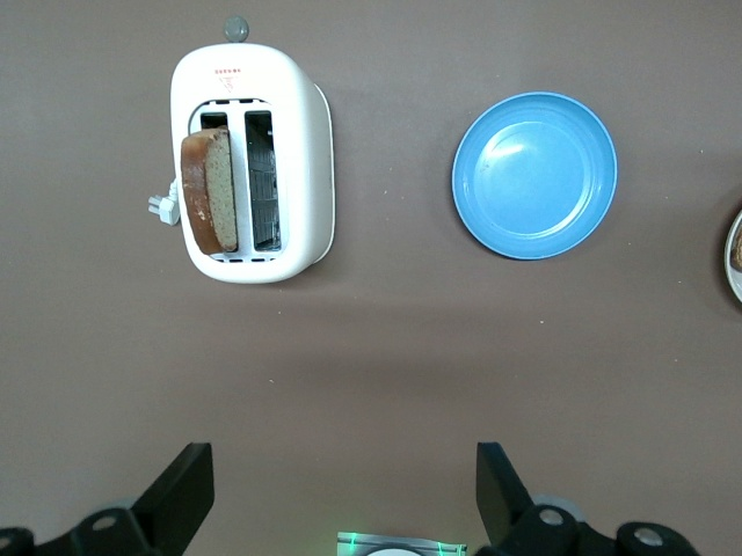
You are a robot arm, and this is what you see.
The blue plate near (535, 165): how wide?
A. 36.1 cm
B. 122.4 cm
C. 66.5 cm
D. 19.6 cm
D

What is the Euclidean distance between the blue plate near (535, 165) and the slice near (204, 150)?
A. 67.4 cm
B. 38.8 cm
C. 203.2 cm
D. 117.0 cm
B

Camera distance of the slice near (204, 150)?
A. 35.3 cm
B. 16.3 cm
A

